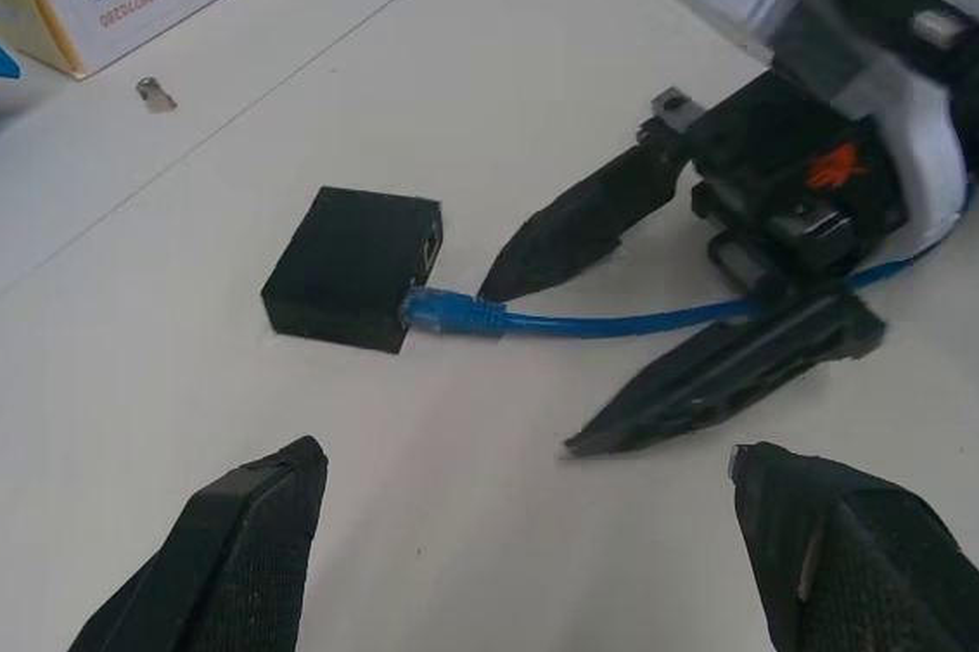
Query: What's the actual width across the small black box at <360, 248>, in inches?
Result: 1.9 in.
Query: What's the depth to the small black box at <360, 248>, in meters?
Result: 0.223 m.
